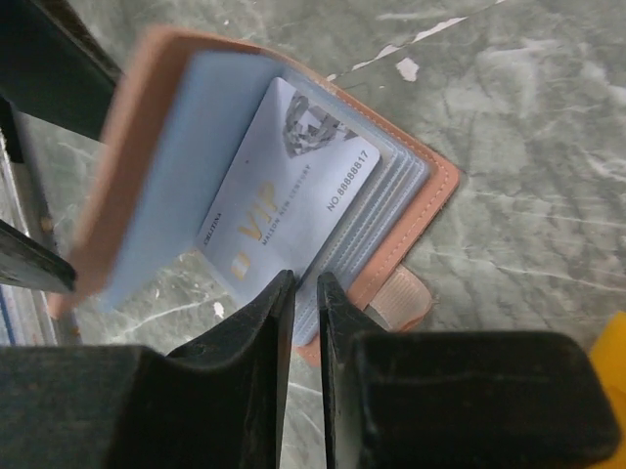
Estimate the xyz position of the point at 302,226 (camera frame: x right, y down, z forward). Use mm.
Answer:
(-7, -2, 146)

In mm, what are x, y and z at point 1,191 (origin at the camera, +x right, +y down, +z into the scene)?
(-241, -31, 287)

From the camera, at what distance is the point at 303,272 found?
151 mm

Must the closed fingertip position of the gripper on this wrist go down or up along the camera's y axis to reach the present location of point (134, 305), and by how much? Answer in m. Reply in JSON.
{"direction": "down", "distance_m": 0.027}

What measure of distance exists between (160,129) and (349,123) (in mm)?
63

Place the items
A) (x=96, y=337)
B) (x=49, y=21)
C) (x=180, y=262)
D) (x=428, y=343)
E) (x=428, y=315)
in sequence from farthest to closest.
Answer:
(x=96, y=337), (x=180, y=262), (x=428, y=315), (x=49, y=21), (x=428, y=343)

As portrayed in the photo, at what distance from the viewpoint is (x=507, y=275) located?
13.1 cm

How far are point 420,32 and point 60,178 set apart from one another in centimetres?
24.0

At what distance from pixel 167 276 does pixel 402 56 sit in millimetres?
162

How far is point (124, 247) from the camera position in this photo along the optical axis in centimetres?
12.8

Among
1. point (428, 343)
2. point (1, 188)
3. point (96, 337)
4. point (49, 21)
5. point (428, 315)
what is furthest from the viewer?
point (1, 188)

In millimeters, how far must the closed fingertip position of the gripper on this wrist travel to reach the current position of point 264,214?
30

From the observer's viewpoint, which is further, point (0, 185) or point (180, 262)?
point (0, 185)

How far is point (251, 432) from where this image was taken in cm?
6.6

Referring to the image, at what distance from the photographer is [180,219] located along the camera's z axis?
0.148 meters

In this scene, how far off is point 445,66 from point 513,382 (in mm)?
125

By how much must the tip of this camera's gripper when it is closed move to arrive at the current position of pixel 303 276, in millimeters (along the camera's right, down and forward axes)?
(-3, 1, 2)

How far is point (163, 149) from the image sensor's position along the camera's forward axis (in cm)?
11.6

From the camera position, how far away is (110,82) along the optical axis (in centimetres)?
12.3

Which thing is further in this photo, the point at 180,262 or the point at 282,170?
the point at 180,262

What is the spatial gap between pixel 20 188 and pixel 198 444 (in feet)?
1.031

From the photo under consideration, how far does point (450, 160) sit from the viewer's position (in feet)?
0.443

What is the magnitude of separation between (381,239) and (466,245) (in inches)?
1.19

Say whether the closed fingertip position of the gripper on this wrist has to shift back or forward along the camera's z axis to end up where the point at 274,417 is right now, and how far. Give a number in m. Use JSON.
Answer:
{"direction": "back", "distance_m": 0.054}

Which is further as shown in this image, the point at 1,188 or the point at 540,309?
the point at 1,188

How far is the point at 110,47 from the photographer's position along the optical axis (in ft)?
0.692

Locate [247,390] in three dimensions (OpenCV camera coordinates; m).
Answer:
(-0.012, 0.026, 0.063)
